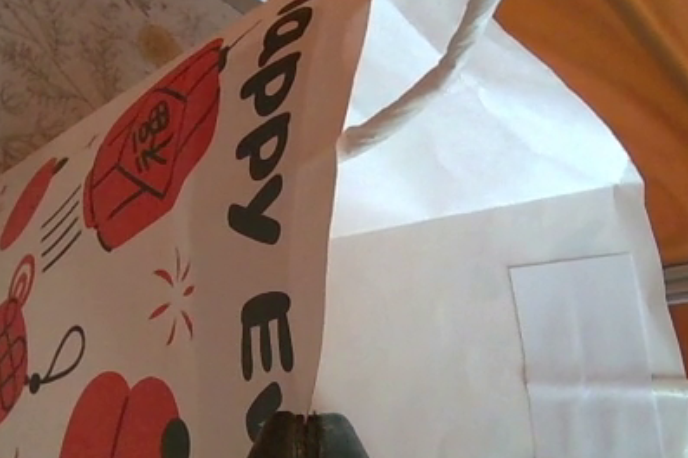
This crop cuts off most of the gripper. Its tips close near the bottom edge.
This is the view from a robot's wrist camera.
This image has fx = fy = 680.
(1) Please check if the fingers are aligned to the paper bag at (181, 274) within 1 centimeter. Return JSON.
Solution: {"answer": false}
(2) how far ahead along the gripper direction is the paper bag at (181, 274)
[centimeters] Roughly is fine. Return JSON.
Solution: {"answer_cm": 5}
